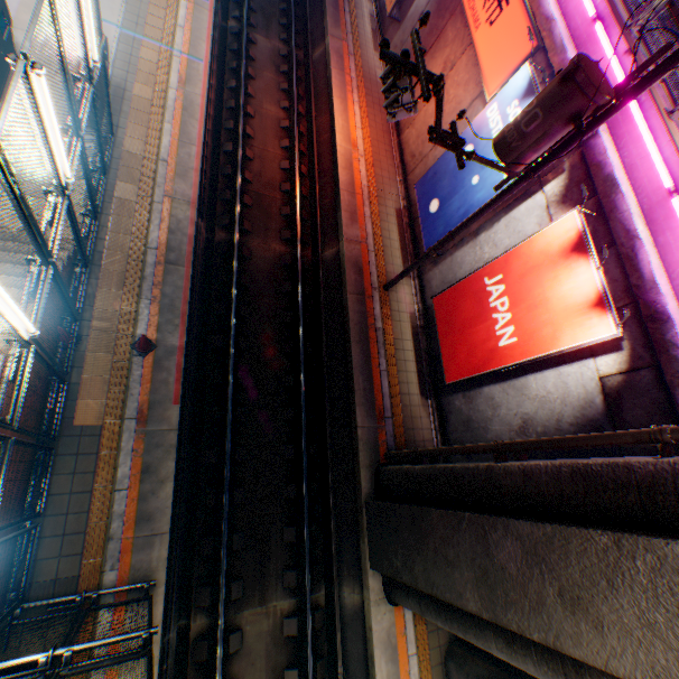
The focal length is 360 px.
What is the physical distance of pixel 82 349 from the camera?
754cm

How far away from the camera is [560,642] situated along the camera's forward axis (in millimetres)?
4705

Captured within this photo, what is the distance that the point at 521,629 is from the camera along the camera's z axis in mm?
5195

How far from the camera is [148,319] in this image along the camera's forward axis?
8.29 meters

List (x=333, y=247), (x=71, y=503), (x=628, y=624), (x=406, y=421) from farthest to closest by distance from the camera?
(x=333, y=247) → (x=406, y=421) → (x=71, y=503) → (x=628, y=624)

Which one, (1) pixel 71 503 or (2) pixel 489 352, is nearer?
(1) pixel 71 503

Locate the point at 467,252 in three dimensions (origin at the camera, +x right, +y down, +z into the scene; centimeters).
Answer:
(376, -255, 1049)

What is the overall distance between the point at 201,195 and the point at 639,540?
1192cm

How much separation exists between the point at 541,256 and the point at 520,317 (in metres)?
1.37

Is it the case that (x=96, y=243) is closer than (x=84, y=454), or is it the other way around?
(x=84, y=454)

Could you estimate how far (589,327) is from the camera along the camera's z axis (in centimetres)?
665

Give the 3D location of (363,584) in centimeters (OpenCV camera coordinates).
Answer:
(59, 601, 888)

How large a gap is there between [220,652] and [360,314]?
8.77 metres

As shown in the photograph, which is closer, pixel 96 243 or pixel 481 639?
pixel 481 639

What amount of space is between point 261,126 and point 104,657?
14850 millimetres

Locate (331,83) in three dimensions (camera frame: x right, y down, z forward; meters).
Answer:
(-0.33, -10.16, 14.11)

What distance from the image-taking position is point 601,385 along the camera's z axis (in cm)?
702

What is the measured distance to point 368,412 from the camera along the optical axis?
33.1 ft

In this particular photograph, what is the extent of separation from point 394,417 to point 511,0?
1187cm

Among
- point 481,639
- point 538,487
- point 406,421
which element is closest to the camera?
point 538,487

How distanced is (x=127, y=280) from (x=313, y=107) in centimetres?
1090

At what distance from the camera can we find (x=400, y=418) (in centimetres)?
1049

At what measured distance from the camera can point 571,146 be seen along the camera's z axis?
6513 millimetres
